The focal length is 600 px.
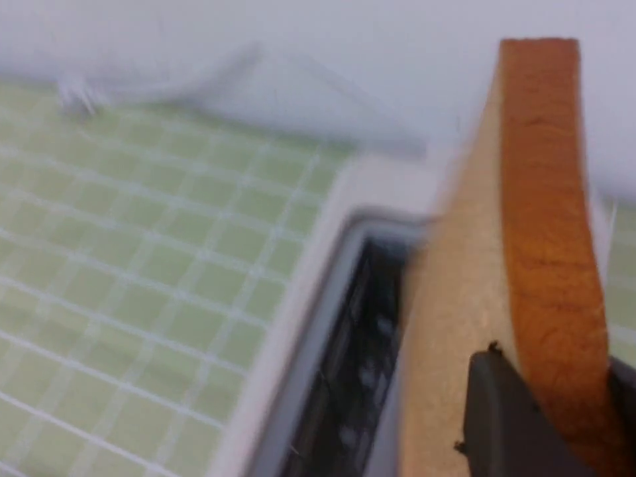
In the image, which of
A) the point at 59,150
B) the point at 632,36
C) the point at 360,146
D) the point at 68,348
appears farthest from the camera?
the point at 59,150

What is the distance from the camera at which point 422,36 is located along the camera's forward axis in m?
0.432

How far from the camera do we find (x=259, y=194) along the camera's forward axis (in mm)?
536

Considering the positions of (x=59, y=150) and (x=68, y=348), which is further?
(x=59, y=150)

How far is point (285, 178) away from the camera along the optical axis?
0.544 meters

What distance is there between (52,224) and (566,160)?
1.688ft

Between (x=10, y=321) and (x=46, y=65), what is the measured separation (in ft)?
0.951

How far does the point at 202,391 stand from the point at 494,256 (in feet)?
1.142

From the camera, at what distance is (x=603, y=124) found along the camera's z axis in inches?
17.25

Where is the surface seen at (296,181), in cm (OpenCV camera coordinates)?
(-1.9, -5.1, 54.0)

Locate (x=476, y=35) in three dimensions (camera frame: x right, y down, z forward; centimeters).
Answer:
(10.7, -13.8, 41.7)

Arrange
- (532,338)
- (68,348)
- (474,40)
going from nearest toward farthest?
1. (532,338)
2. (474,40)
3. (68,348)

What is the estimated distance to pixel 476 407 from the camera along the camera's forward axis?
0.094m

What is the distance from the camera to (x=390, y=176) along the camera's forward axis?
0.529 meters

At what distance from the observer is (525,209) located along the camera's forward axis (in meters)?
0.122

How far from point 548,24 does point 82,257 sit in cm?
40.4

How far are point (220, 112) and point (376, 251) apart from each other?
338 mm

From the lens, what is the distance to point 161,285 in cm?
49.1

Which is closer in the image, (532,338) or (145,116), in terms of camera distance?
(532,338)

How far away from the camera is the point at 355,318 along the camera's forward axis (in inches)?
11.31

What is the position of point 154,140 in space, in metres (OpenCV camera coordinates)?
(-0.163, -0.098, 0.598)

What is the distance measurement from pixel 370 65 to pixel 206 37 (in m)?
0.144

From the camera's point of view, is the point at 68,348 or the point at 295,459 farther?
the point at 68,348
